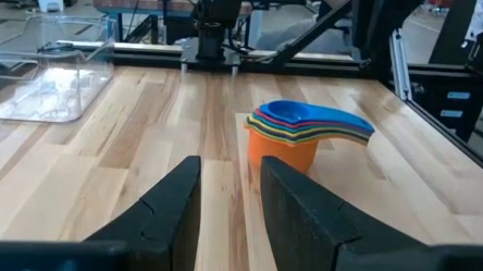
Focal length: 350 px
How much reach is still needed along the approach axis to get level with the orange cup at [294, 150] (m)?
About 0.246 meters
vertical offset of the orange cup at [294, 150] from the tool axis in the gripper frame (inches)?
Down 4.5 inches
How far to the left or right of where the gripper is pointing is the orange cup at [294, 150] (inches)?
Right 3.4 inches
